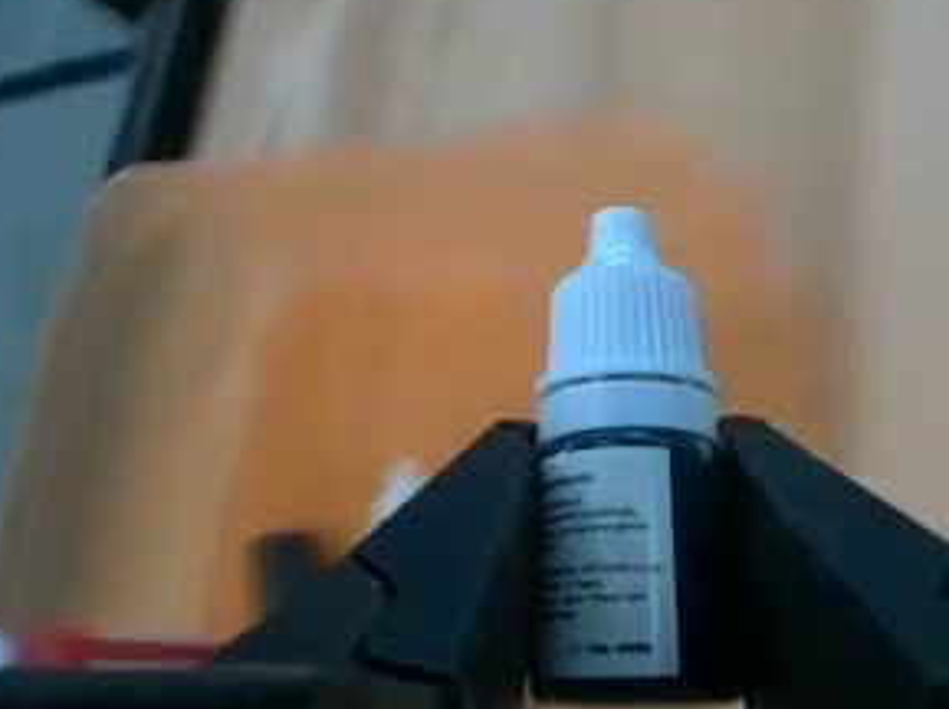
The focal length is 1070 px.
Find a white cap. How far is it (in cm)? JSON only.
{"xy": [628, 379], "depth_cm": 9.6}
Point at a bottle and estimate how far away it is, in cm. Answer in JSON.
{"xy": [635, 625], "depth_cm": 8.6}
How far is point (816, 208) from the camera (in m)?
0.240
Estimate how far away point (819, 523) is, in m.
0.079
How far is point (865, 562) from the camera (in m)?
0.073
